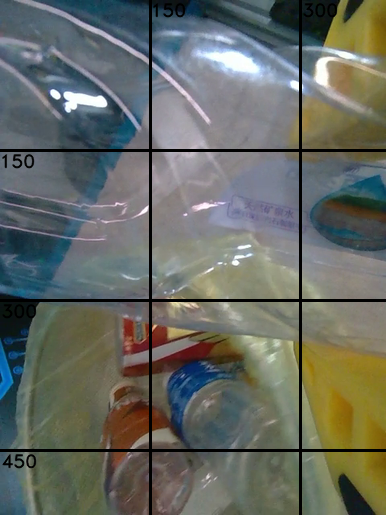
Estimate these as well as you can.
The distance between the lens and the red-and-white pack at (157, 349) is 25.3 cm.
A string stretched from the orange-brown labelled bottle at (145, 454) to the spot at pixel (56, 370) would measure 13.5 cm.
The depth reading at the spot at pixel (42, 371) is 28.2 cm.
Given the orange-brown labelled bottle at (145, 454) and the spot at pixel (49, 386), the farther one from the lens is the spot at pixel (49, 386).
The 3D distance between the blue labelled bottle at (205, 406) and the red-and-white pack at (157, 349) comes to 5.9 cm.
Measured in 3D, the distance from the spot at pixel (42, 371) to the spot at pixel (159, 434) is 13.5 cm.
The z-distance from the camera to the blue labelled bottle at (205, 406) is 22.0 cm.
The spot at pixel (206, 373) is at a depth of 24.2 cm.
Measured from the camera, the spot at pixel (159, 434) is 21.0 cm away.
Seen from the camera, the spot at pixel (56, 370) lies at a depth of 29.0 cm.
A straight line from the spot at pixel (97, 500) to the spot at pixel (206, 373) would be 16.4 cm long.
